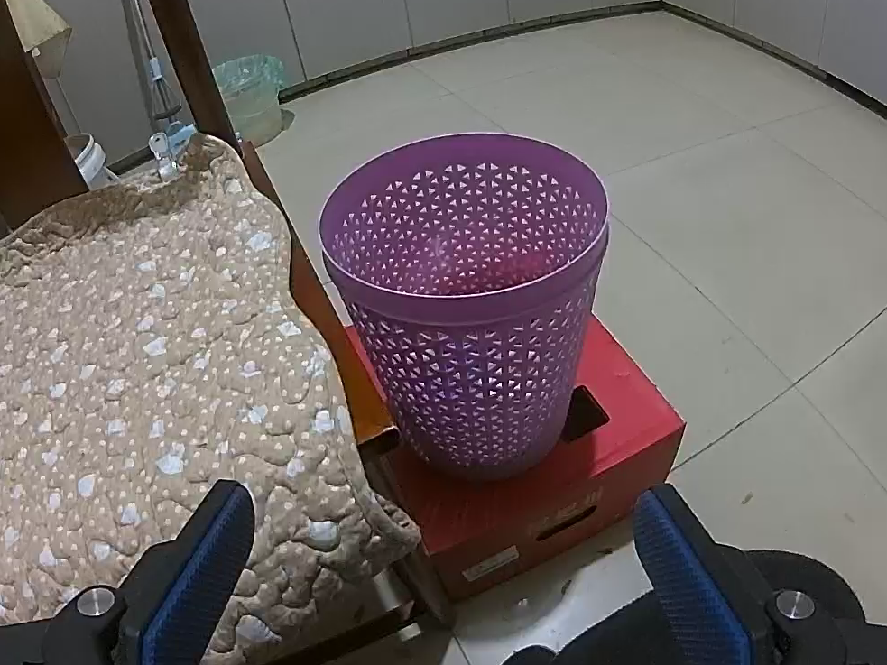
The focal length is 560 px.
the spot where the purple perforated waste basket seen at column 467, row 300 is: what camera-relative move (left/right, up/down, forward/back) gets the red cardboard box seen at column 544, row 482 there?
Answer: 84mm left, 161mm up, 200mm back
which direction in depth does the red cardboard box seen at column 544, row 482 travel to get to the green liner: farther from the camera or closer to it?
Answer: Farther
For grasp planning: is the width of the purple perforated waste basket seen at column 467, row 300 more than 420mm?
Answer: No
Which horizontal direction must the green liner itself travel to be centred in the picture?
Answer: Right
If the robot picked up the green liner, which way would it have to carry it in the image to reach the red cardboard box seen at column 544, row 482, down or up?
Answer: Down
